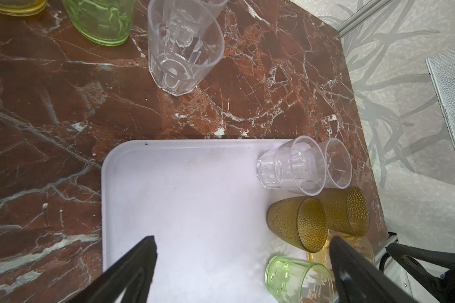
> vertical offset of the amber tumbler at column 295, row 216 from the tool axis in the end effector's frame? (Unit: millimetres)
down: 99 mm
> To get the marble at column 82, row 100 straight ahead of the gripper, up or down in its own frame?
up
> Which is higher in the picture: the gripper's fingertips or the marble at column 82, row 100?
the marble at column 82, row 100
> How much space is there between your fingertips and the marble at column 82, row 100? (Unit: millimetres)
237 mm
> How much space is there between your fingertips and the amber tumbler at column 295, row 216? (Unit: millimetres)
168 mm
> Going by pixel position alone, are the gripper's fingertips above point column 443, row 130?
no
